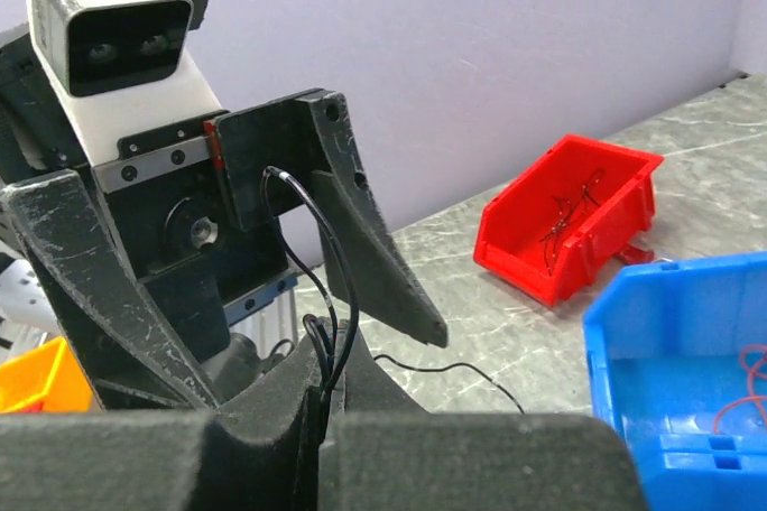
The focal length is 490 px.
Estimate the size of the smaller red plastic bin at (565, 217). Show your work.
Physical size ≈ 19.0 cm
Opposite edges: (503, 279), (637, 150)
Size in the image = √((637 - 503)² + (279 - 150)²) = 186 px
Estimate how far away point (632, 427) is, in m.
0.401
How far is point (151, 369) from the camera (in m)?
0.154
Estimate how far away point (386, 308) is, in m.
0.226
